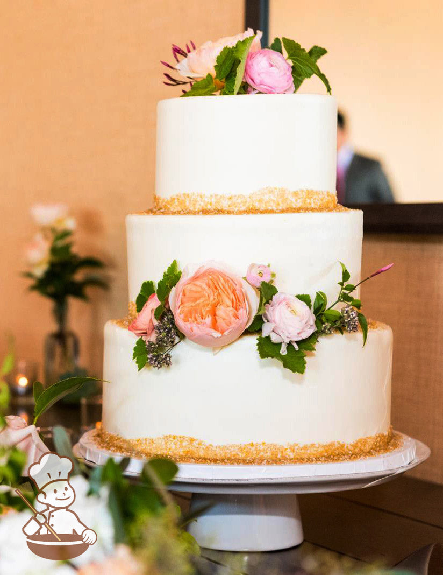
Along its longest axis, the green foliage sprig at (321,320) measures 137 mm.
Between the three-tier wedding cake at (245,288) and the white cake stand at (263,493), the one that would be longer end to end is the three-tier wedding cake.
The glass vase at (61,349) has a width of 49 mm.
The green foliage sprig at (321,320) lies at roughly 1003 mm from the camera.
